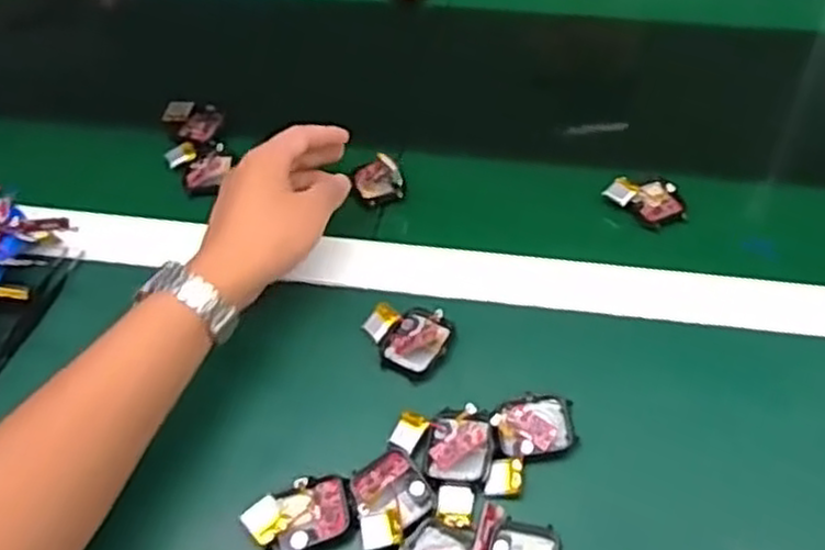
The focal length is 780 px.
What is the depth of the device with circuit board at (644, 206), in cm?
58.1
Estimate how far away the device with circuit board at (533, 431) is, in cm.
45.7
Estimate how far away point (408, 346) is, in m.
0.493
